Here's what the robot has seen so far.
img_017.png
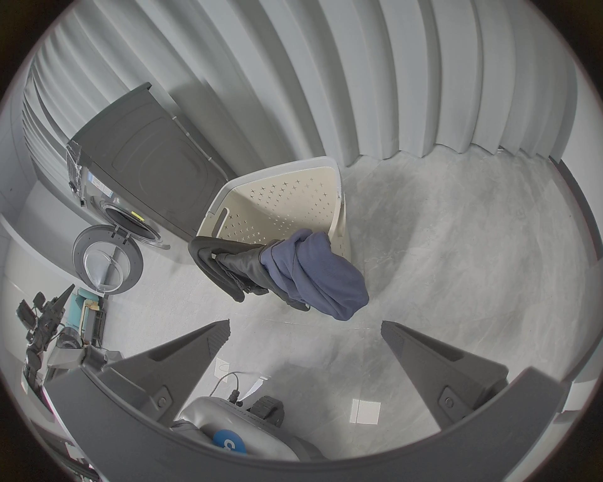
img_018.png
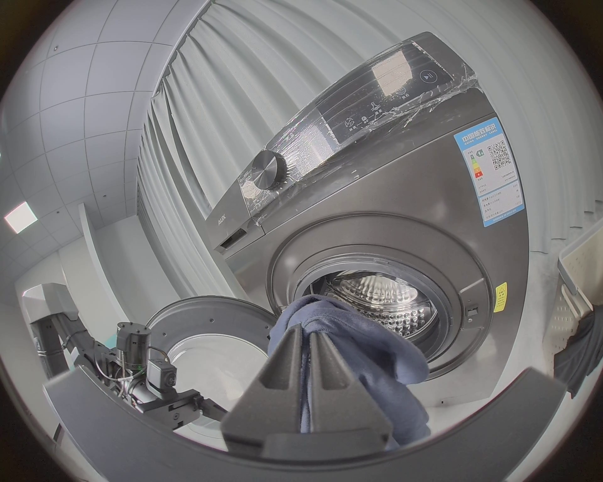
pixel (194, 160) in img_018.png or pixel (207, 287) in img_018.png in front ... pixel (194, 160) in img_018.png
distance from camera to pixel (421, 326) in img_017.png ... 15.1 inches
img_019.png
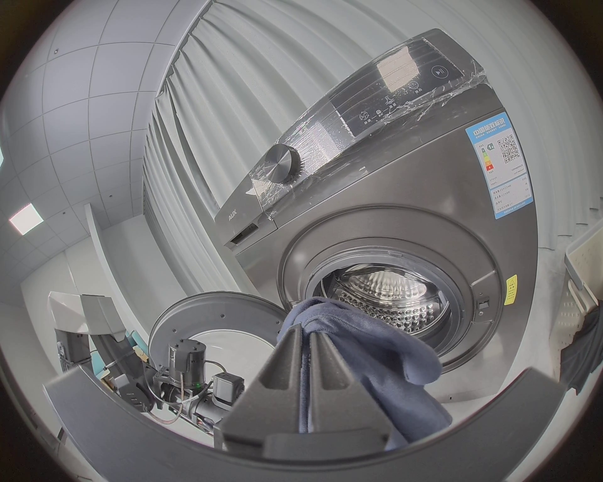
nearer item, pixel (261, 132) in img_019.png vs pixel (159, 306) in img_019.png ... pixel (261, 132) in img_019.png
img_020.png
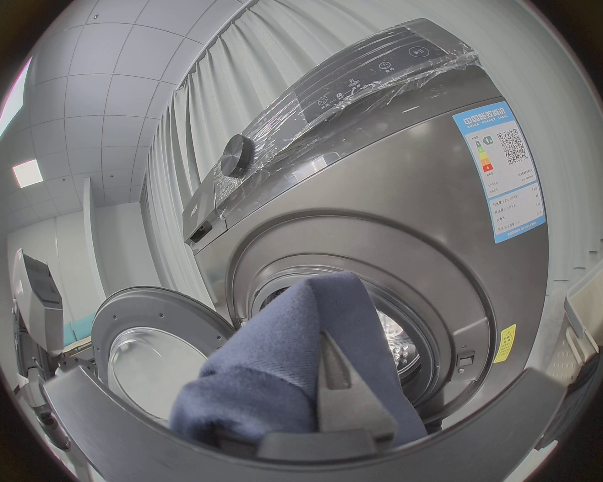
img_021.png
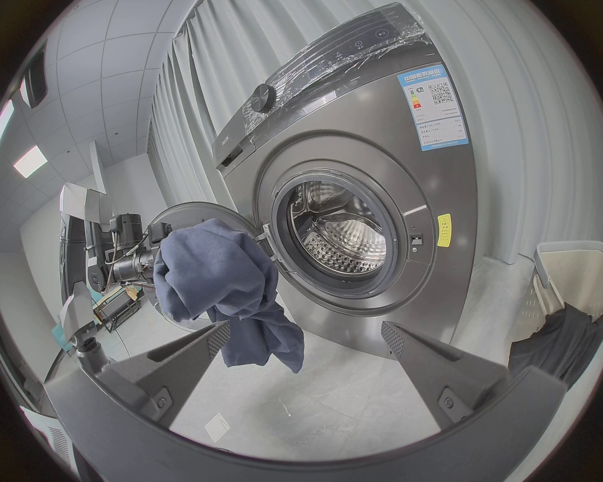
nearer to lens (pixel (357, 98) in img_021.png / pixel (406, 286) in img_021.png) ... pixel (357, 98) in img_021.png
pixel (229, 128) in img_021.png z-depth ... 14.0 inches
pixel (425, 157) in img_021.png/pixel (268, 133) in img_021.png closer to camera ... pixel (425, 157) in img_021.png
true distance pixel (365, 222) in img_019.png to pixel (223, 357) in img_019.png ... 16.3 inches
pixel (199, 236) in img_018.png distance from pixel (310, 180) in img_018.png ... 51.4 inches
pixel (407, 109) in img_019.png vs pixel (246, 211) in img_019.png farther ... pixel (246, 211) in img_019.png
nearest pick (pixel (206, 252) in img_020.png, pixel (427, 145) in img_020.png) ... pixel (427, 145) in img_020.png
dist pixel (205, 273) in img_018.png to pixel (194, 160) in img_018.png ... 40.2 inches
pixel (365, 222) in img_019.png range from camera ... 8.7 inches
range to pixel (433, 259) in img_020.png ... 4.7 inches
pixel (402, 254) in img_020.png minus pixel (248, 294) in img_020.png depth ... -5.9 inches
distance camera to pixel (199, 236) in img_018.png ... 47.3 inches
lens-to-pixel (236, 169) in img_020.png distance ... 7.4 inches
